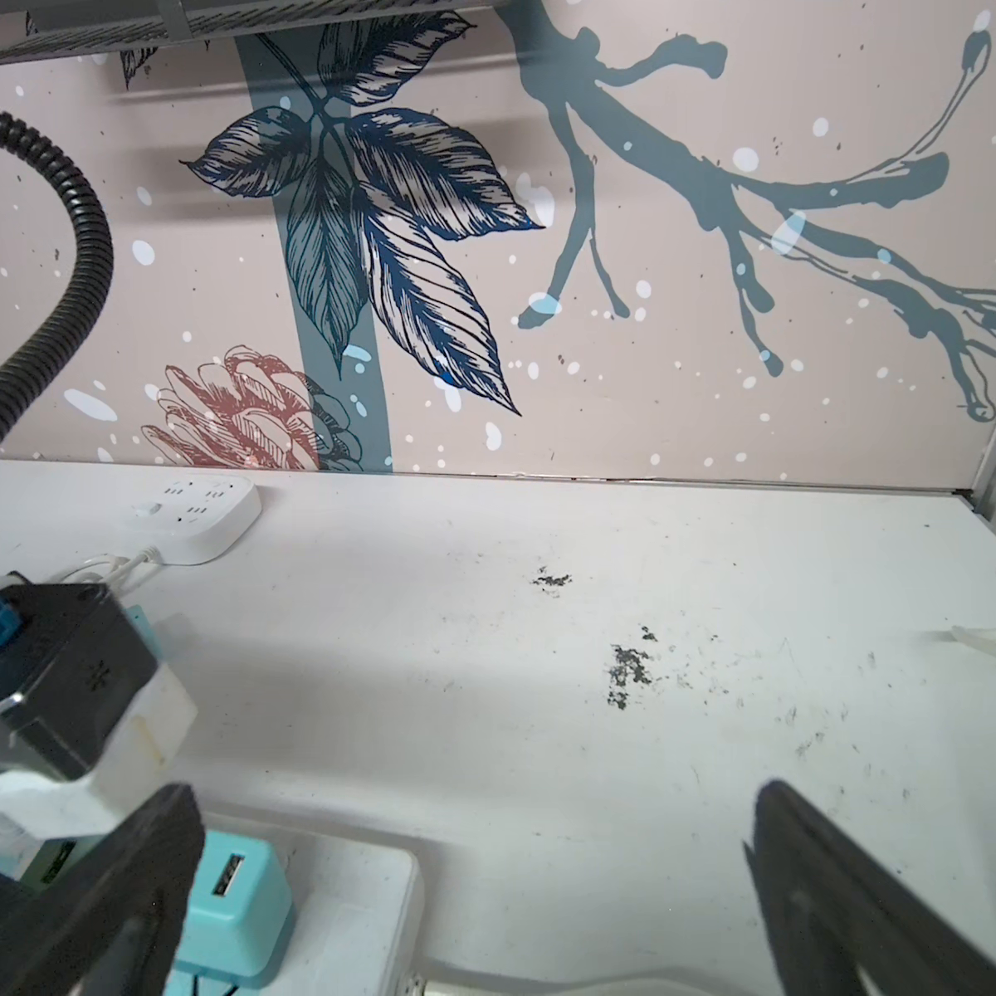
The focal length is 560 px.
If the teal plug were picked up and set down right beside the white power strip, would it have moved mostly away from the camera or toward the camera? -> Away from the camera
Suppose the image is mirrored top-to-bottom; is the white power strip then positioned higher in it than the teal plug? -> No
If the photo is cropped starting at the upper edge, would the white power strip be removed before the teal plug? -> Yes
